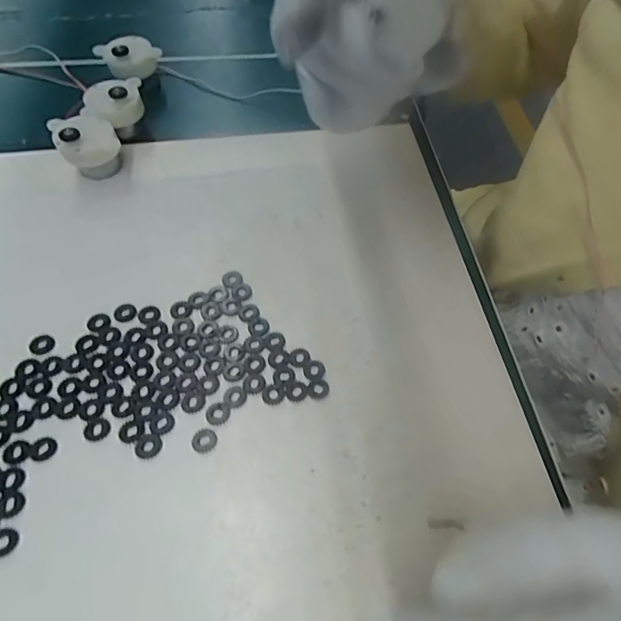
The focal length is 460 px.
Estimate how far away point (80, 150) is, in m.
0.26
